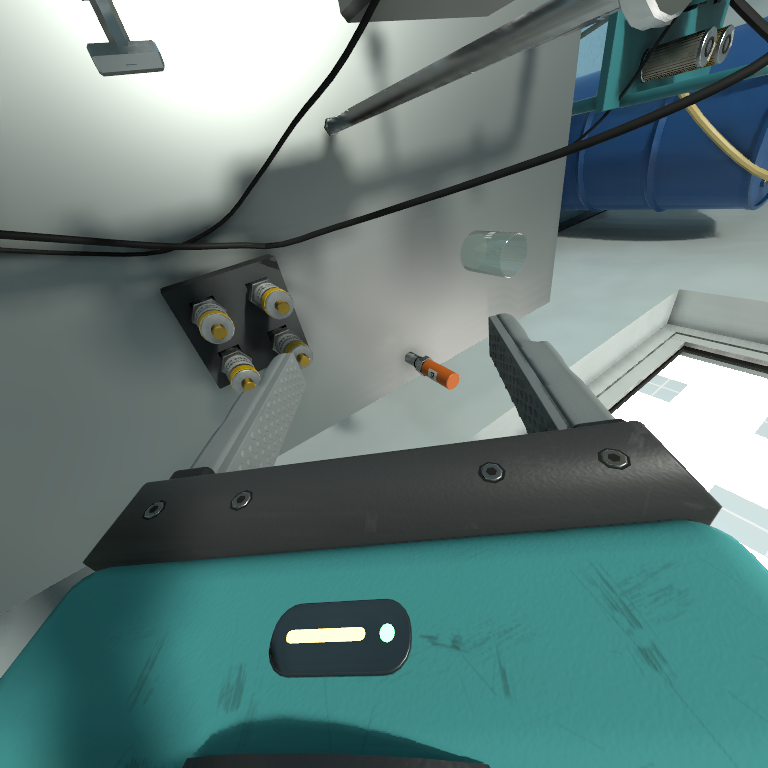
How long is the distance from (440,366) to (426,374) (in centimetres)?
2.8

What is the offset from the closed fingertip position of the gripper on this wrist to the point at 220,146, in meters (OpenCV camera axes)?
(-0.167, -0.223, 0.163)

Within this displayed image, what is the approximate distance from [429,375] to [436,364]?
2.1 cm

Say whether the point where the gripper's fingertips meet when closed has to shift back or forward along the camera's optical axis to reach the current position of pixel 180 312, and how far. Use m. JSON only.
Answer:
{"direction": "forward", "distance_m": 0.175}

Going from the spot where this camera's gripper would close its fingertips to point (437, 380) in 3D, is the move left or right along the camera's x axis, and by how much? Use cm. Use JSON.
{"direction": "right", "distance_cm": 8.1}

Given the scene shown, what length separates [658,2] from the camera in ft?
0.29

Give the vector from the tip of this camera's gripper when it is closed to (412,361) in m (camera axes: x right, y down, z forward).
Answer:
(0.046, -0.024, 0.396)

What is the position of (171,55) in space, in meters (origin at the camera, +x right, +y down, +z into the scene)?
(-0.185, -0.286, 0.274)

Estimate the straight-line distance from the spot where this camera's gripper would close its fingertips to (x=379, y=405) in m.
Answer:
0.73

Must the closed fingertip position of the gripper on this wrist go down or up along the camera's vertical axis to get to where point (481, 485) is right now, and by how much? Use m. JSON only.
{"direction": "down", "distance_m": 0.033}

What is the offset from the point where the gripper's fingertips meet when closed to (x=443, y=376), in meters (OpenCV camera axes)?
(0.089, 0.003, 0.334)

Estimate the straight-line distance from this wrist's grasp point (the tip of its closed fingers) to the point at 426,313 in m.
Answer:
0.42

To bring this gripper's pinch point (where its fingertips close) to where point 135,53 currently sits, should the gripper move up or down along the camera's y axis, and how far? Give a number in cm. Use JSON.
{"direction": "up", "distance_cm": 12.5}

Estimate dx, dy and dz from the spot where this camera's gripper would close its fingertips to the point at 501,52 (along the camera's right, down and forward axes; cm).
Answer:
(6.5, -17.6, 3.0)

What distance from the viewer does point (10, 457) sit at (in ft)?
1.06

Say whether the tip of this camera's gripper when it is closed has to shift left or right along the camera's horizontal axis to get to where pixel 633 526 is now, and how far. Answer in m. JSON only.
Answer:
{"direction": "right", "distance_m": 0.034}

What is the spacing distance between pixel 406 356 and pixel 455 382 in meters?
0.11

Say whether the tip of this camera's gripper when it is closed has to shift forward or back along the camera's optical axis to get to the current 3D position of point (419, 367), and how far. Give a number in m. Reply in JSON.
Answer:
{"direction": "forward", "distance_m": 0.374}

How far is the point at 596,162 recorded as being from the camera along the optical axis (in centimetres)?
138.4

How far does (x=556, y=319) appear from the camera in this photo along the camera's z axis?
1074mm
